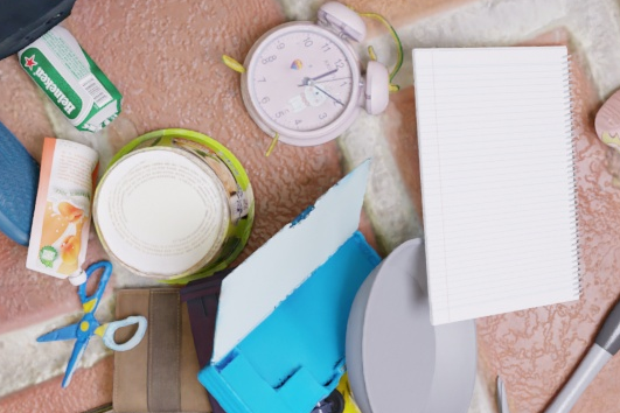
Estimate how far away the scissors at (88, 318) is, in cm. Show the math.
Edges: (63, 372), (147, 324)
Real span across the line of sight ≈ 9.0 cm
Span in pixels = √((147 − 63)² + (372 − 324)²) = 97 px
Focal length ≈ 1070 px
Depth = focal length × real span ÷ span in pixels = 1070 × 9.0 ÷ 97 = 99.3 cm
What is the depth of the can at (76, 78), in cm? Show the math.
Edges: (36, 39), (108, 125)
Real span across the line of sight ≈ 10.2 cm
Span in pixels = √((108 − 36)² + (125 − 39)²) = 112 px
Depth = focal length × real span ÷ span in pixels = 1070 × 10.2 ÷ 112 = 97.4 cm
